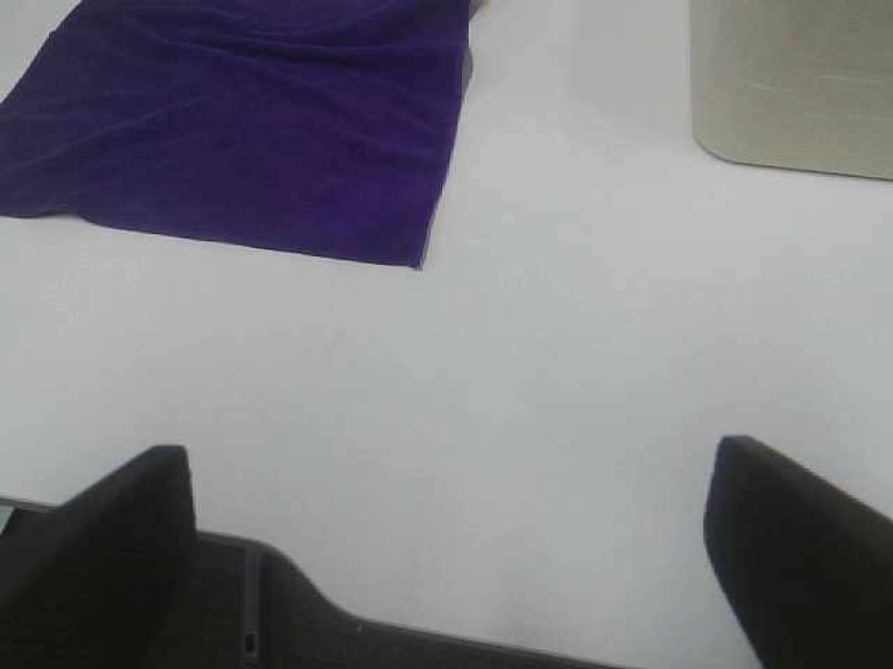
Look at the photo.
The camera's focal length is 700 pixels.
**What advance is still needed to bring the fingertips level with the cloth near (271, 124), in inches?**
approx. 15.8 in

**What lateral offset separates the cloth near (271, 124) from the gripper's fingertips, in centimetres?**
left by 11.3 cm

